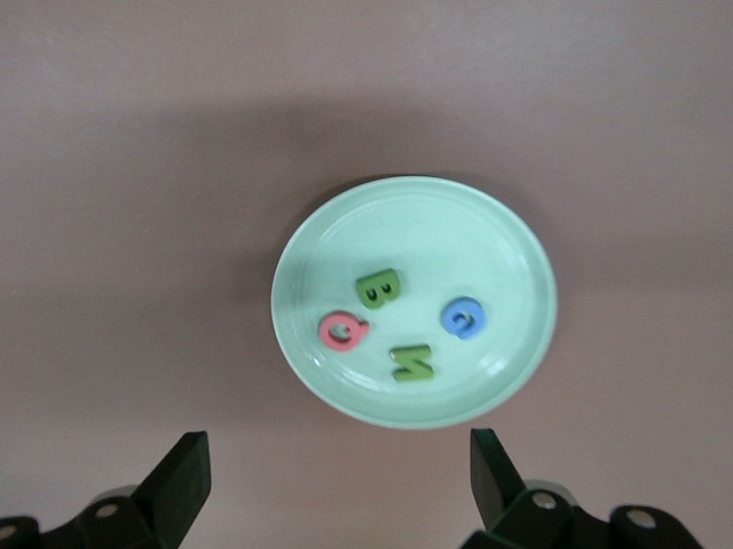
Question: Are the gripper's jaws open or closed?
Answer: The gripper's jaws are open.

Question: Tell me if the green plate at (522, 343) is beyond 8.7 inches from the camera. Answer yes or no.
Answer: yes

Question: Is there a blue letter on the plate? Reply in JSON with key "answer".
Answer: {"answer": "yes"}

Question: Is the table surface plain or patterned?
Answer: The table surface is plain, with only soft shadows across it.

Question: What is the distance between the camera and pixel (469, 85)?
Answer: Pixel (469, 85) has a depth from the camera of 11 inches.

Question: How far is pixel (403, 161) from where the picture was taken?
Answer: The estimated depth of pixel (403, 161) from the camera is 12 inches.

